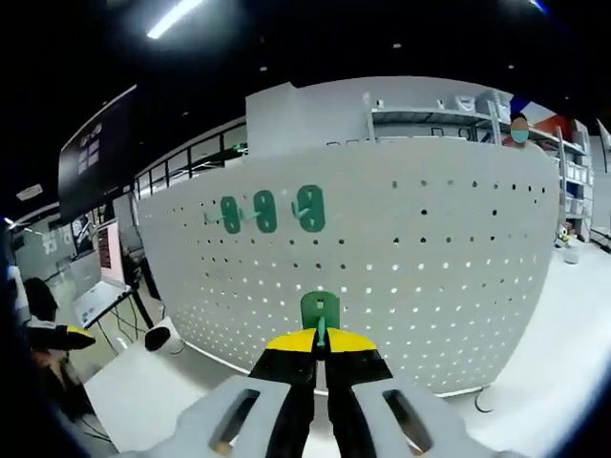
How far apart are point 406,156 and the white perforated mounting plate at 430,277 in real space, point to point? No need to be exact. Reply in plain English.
Estimated: 11 centimeters.

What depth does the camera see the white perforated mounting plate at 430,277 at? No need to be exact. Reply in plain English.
The camera is 17 centimeters from the white perforated mounting plate at 430,277.

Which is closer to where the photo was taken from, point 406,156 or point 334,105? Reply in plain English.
Closer: point 406,156

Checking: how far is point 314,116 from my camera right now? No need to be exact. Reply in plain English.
About 246 centimeters from the camera.

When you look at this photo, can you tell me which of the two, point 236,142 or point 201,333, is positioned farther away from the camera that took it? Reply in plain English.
Farther: point 236,142

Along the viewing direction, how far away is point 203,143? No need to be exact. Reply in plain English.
About 359 centimeters.

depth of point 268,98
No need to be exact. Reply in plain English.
I'd say 239 centimeters.

